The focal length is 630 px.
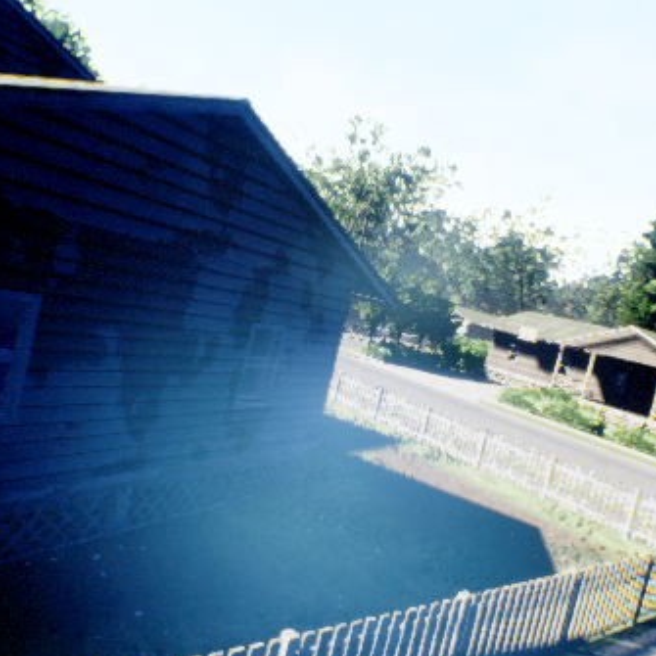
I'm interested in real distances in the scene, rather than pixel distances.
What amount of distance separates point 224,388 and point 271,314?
5.29 feet

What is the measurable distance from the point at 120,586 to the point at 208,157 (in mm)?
6051

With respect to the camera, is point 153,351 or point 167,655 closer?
point 167,655

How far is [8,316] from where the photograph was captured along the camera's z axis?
18420 mm

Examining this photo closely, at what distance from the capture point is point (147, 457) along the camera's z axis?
9.91 meters

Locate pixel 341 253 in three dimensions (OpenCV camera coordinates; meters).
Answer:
(0.33, -1.51, 12.88)

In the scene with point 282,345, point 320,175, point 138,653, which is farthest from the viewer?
point 320,175

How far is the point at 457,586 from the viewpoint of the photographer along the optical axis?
10409mm

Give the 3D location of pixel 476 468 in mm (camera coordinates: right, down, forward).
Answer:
(4721, 4437, 19220)

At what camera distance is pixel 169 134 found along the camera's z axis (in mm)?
8839

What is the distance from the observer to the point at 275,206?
10992mm

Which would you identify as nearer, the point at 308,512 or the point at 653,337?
the point at 308,512

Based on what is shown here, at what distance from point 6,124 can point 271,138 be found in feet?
12.0

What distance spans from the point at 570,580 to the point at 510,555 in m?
3.88

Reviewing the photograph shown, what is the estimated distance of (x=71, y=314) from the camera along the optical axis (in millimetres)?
8258

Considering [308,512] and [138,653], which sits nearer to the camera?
[138,653]

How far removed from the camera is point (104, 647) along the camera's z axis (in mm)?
7058

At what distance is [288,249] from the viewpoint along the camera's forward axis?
38.0 feet

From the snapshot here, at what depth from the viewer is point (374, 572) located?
33.8 ft

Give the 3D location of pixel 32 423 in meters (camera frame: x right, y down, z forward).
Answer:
(-3.64, 1.21, 8.17)

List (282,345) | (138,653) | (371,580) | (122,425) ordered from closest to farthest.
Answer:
(138,653) < (122,425) < (371,580) < (282,345)

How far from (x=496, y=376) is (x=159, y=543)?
5212 centimetres

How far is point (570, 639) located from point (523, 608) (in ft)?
5.77
